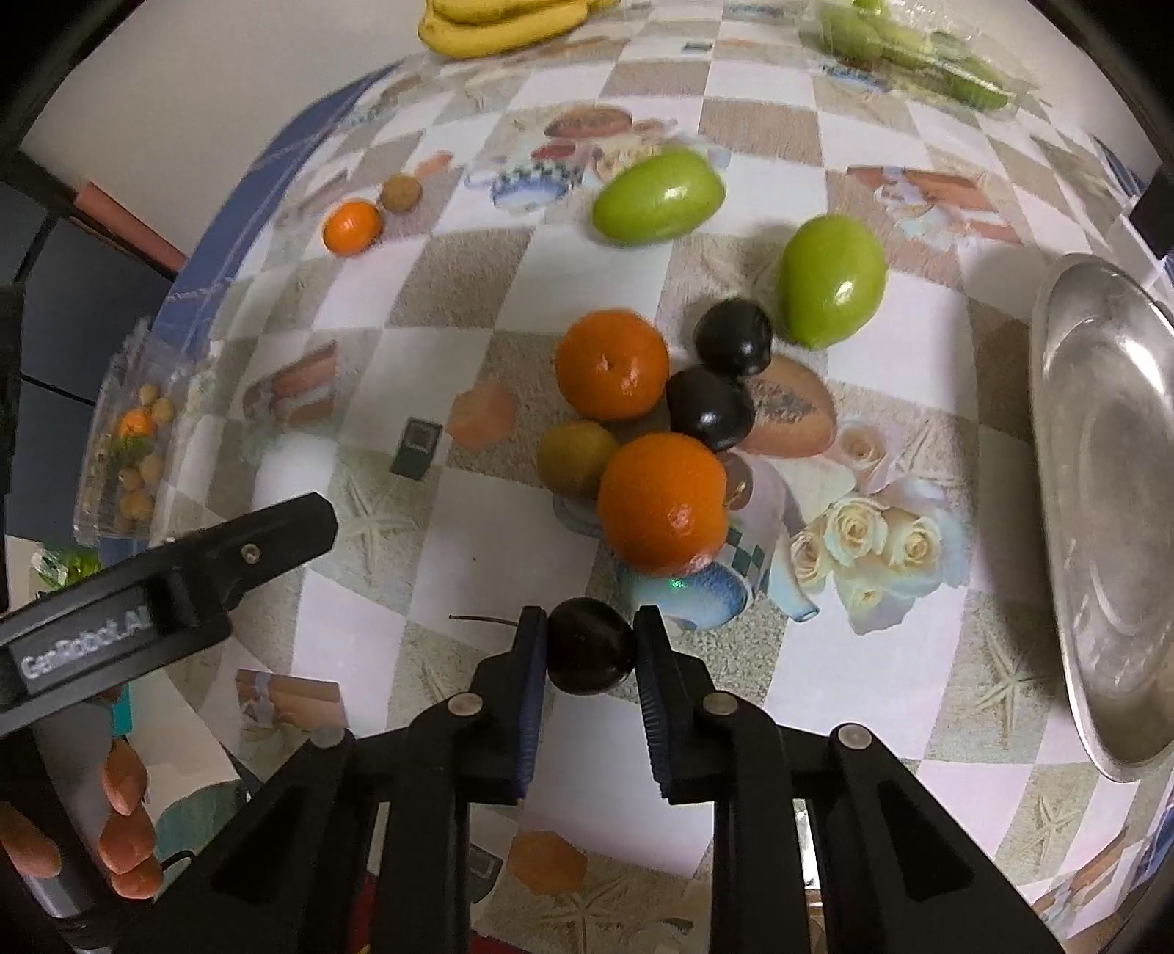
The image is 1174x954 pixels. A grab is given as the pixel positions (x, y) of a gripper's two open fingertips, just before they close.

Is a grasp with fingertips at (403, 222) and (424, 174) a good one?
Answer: Yes

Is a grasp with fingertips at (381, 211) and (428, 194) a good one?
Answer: No

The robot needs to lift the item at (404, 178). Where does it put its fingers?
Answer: [[374, 200], [446, 193]]

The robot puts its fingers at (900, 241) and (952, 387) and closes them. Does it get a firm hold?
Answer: No

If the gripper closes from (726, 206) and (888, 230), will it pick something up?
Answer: No

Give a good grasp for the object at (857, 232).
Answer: [[751, 267], [899, 332]]

